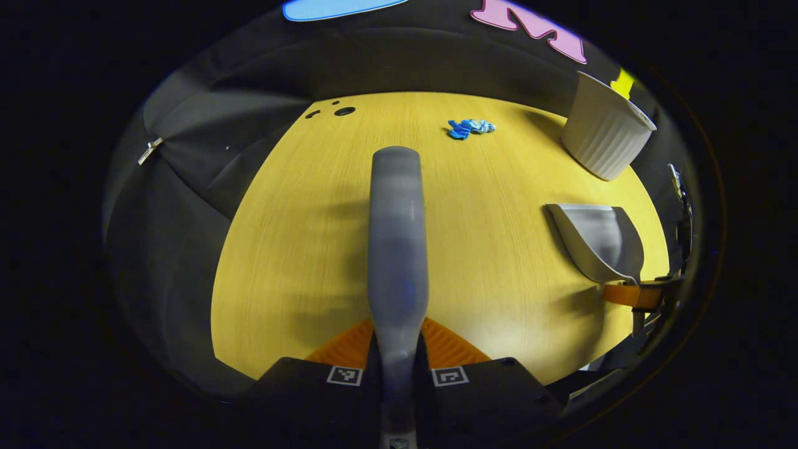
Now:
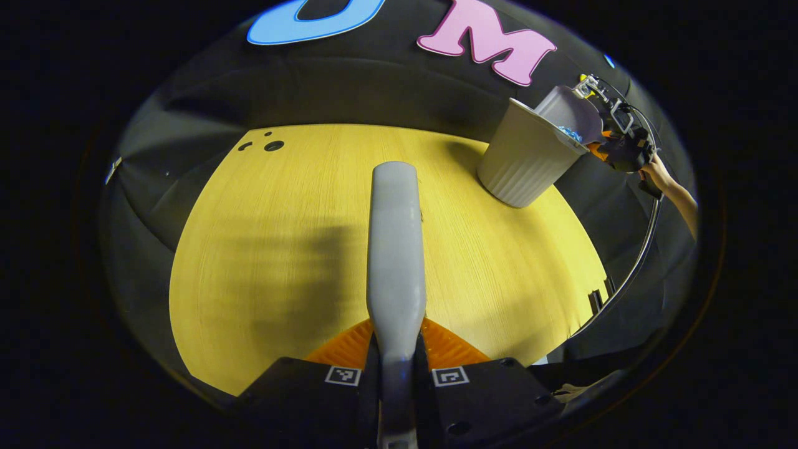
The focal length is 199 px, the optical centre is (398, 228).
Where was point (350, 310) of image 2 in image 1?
hidden
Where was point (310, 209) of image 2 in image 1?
hidden
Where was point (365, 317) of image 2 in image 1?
hidden
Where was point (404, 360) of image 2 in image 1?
on the gripper
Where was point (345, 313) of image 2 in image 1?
hidden
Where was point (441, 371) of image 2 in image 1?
on the gripper
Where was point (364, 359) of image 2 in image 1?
on the gripper
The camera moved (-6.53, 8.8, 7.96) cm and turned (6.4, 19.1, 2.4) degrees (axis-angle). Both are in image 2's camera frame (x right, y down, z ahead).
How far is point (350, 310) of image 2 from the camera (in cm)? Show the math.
Match in image 1: hidden, so can't triangulate
Estimated depth ≈ 22.4 cm
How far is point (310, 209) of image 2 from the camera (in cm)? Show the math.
Match in image 1: hidden, so can't triangulate
Estimated depth ≈ 29.9 cm
